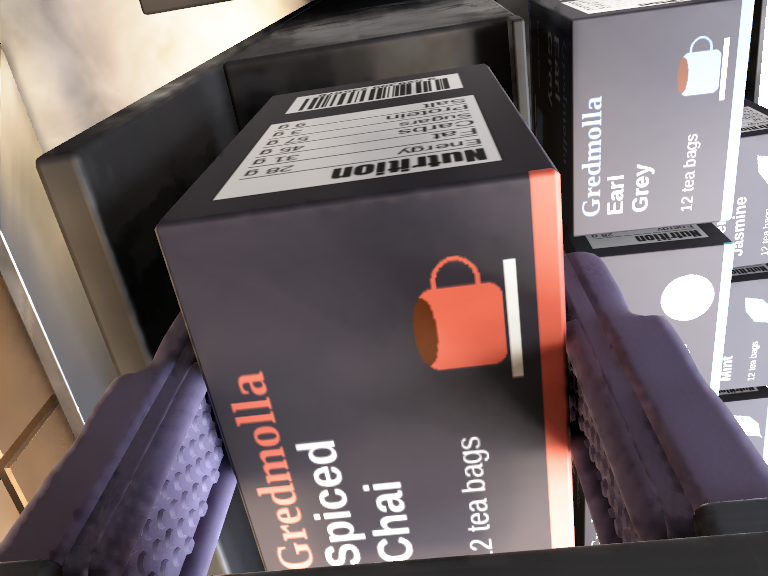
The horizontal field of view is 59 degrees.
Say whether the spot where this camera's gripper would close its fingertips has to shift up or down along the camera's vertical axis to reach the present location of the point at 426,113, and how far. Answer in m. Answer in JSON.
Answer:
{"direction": "up", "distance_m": 0.048}

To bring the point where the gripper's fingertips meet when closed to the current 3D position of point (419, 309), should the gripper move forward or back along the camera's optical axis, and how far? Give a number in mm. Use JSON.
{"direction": "back", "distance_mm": 39}

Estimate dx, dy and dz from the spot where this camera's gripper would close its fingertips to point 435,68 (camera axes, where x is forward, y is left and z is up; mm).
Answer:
(74, -15, 83)

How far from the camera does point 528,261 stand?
109 millimetres

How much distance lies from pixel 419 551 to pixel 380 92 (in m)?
0.113

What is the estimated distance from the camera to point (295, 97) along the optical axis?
19.3cm

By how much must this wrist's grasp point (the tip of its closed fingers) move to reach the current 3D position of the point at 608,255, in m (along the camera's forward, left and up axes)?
(0.141, -0.095, 0.024)

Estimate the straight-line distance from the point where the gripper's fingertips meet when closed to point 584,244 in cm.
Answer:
17.9

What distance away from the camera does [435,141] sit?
0.418ft

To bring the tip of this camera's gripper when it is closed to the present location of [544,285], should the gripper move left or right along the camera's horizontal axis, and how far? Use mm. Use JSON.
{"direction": "right", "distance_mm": 24}

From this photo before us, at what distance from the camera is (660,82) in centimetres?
26.0

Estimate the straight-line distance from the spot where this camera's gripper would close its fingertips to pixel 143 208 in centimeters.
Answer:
6.4

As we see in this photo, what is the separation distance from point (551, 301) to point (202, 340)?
0.060 meters

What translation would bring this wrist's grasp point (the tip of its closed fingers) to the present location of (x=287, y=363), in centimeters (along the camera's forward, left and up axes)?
(-3.4, 1.9, -0.4)

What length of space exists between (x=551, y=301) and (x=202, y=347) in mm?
60

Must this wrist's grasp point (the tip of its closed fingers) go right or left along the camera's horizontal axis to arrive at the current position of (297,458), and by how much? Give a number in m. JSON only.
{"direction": "left", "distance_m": 0.019}

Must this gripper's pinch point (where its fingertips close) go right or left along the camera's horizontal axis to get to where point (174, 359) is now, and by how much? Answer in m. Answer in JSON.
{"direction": "left", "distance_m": 0.041}

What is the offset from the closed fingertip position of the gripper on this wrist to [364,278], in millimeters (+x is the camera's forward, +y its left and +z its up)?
(-42, 6, 11)

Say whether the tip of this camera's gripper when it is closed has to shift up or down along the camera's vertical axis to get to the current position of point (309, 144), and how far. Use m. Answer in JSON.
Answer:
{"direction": "up", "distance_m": 0.039}

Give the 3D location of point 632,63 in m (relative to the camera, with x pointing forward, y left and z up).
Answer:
(0.258, -0.094, 0.085)
